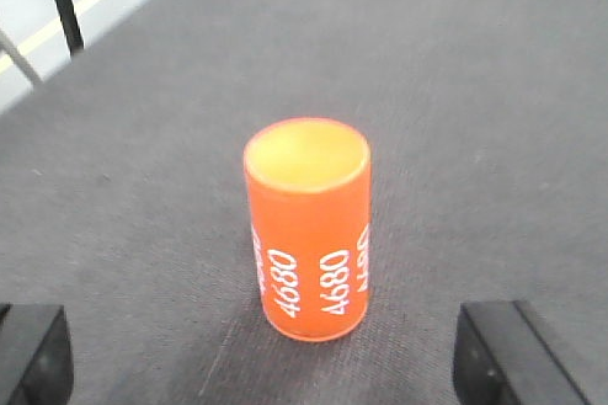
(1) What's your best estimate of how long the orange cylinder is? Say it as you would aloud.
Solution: three inches
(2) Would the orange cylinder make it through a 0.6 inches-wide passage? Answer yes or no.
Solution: no
